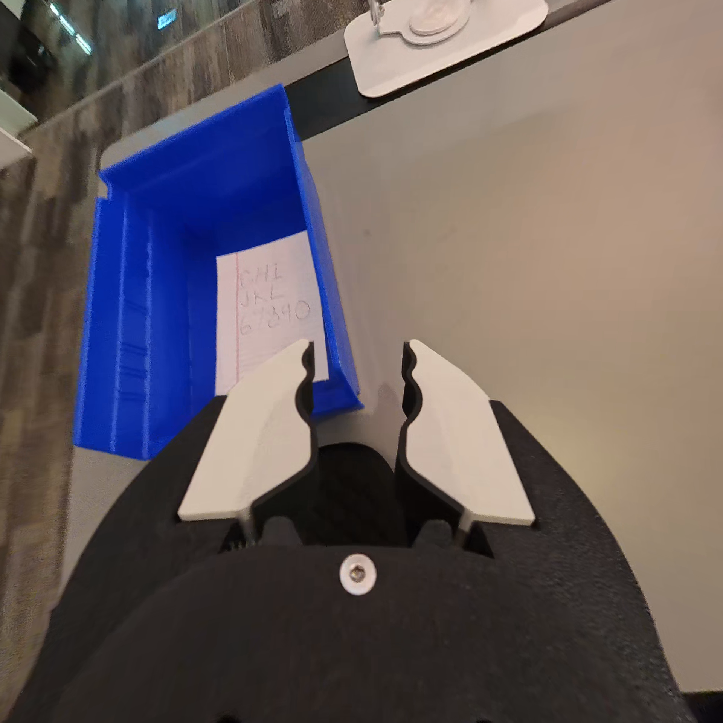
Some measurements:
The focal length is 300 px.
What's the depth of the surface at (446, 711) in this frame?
~37 mm
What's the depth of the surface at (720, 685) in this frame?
~180 mm
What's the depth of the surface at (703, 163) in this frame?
~260 mm
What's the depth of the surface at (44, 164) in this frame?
~2097 mm
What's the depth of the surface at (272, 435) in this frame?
~79 mm
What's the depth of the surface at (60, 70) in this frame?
~2448 mm
